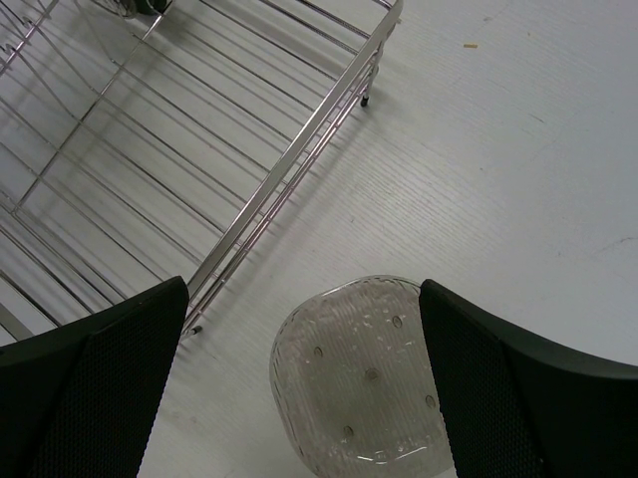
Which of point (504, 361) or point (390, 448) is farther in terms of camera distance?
point (390, 448)

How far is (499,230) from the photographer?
29.9cm

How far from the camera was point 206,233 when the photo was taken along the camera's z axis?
13.20 inches

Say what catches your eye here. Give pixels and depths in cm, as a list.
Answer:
- textured plate [363, 379]: 29.8 cm
- dish rack [300, 145]: 22.5 cm
- desk [498, 150]: 30.8 cm

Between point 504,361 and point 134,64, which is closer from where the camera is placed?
point 504,361

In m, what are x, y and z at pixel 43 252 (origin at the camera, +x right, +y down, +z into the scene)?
(-0.256, 0.007, 0.357)

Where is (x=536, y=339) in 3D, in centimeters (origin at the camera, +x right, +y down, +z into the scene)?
(5.1, 2.2, 9.1)

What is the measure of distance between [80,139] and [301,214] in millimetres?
230

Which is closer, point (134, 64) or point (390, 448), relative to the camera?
point (390, 448)

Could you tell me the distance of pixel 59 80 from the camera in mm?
381

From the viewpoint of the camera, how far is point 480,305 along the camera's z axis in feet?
0.96

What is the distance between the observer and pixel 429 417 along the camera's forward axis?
11.32 inches

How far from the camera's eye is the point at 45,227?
0.36 metres

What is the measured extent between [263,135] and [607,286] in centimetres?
29.4

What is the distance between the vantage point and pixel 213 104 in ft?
1.15

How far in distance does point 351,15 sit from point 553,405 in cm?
36.2

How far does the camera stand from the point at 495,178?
0.30m

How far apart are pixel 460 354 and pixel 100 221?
0.35m
